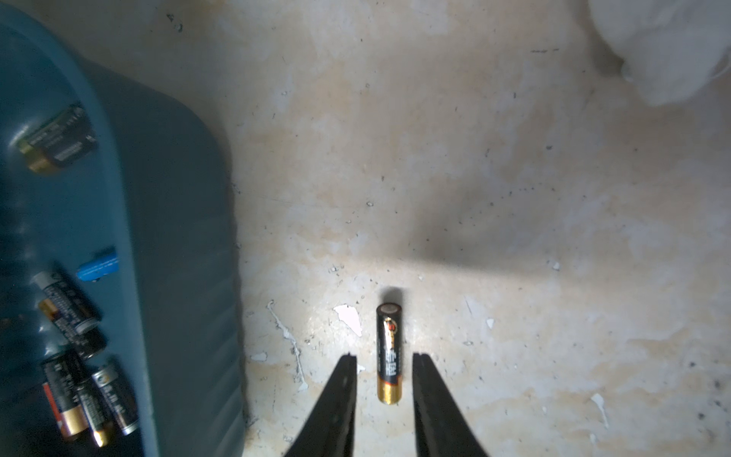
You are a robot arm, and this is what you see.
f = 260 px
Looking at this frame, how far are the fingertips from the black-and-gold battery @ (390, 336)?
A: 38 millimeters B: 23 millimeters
A
